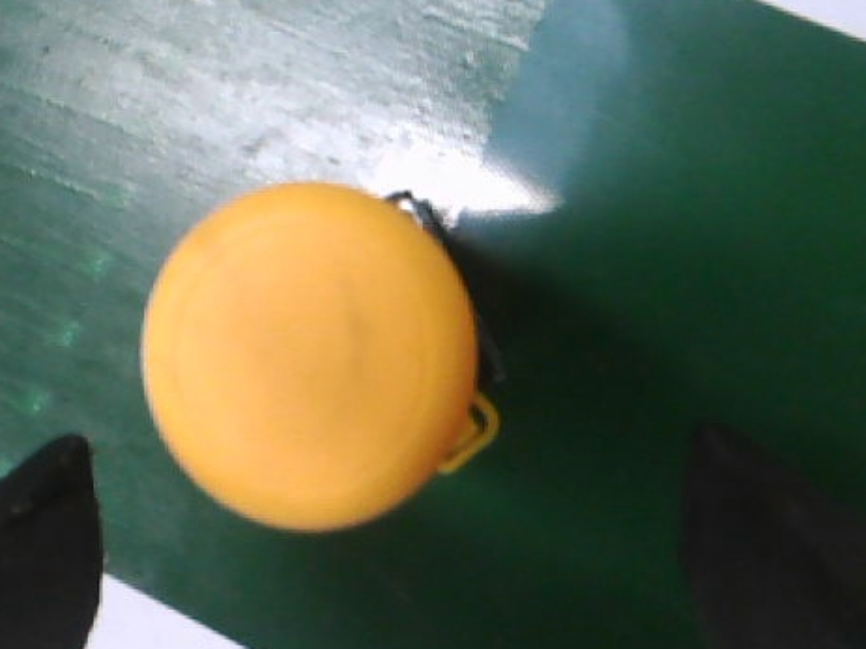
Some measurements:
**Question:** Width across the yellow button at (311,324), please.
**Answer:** 41 mm, roughly.

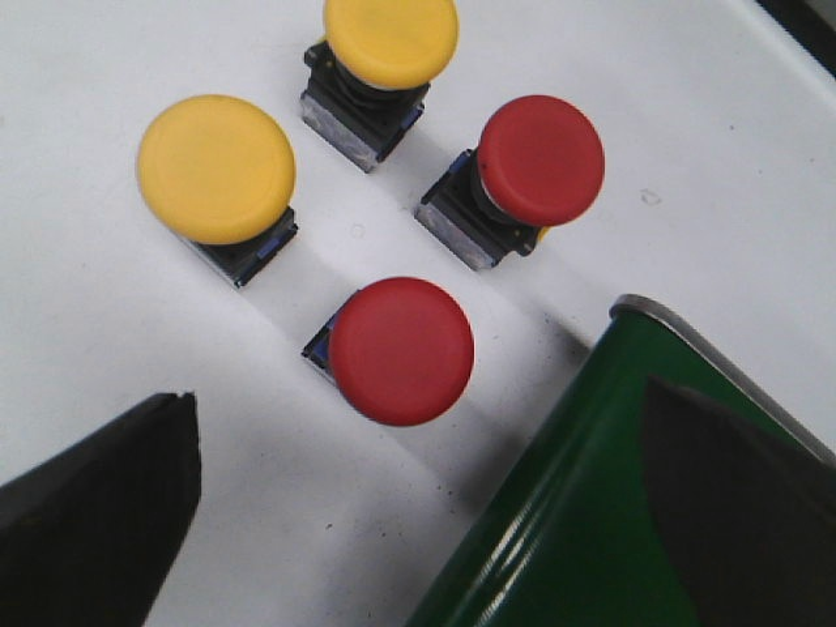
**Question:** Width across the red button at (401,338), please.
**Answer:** 37 mm, roughly.

